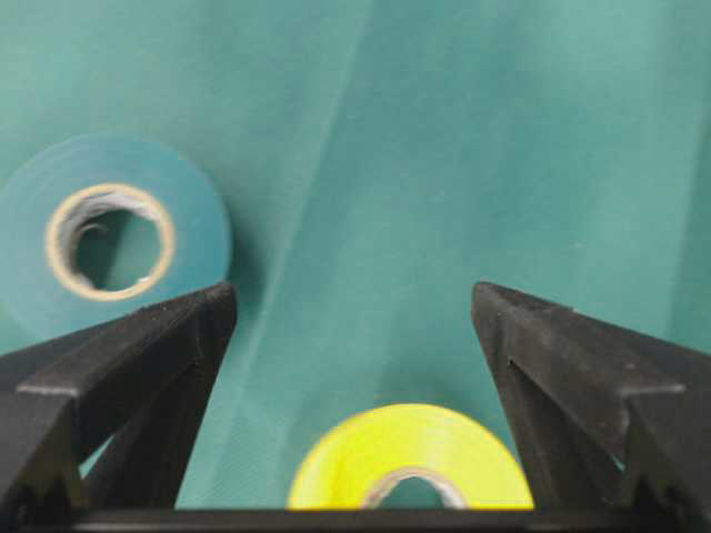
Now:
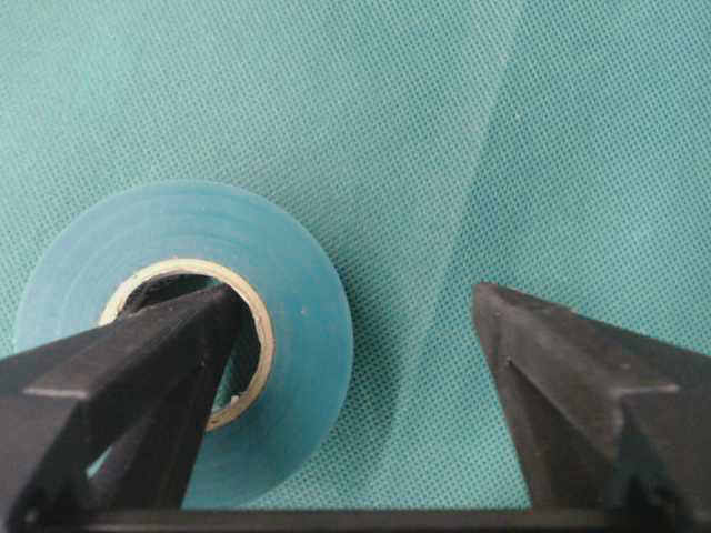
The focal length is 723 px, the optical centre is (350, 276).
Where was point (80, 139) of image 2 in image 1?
[40, 112]
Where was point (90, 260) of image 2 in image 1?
[44, 182]
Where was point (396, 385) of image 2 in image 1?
[265, 291]
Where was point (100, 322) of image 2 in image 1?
[48, 225]
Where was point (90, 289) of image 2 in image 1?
[43, 202]
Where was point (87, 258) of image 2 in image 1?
[42, 180]
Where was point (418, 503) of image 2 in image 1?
[280, 376]
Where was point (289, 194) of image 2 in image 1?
[191, 156]
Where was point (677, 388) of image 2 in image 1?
on the gripper
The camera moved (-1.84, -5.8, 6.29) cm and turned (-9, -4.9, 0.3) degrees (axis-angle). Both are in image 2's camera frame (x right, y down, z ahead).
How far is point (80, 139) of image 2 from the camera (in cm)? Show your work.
Match in image 1: (40, 112)
Lens distortion: small
Corrected for the turn = (40, 112) rotated by (9, 4.9, -0.3) degrees = (97, -4)
Shift in y = -4 - 139 = -143 px
Pixels from centre = -4 - 276 = -280 px
Depth = (focal length * move down - pixels from centre * move ahead) / shift = (723 * (-5.8) - (-280) * 6.29) / (-143) = (-4193.4 - (-1761.2)) / (-143) = -2432.2 / (-143) = 17.0 cm
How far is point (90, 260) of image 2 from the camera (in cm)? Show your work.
Match in image 1: (44, 182)
Lens distortion: small
Corrected for the turn = (44, 182) rotated by (9, 4.9, -0.3) degrees = (105, 70)
Shift in y = 70 - 260 = -190 px
Pixels from centre = 70 - 276 = -206 px
Depth = (focal length * move down - pixels from centre * move ahead) / shift = (723 * (-5.8) - (-206) * 6.29) / (-190) = (-4193.4 - (-1295.74)) / (-190) = -2897.66 / (-190) = 15.3 cm
